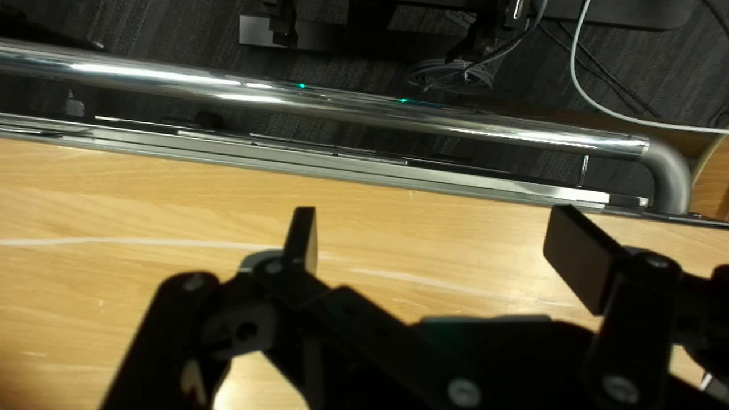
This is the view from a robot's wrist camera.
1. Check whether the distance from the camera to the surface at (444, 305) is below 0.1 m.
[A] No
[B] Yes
[A] No
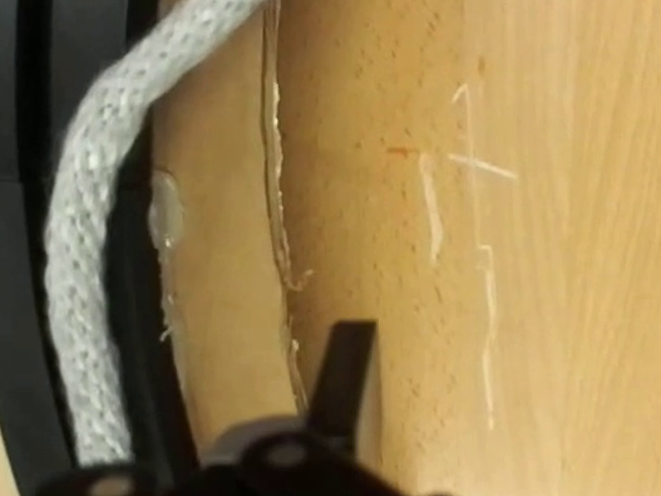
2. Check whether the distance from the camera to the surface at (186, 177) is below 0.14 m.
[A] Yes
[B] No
[B] No
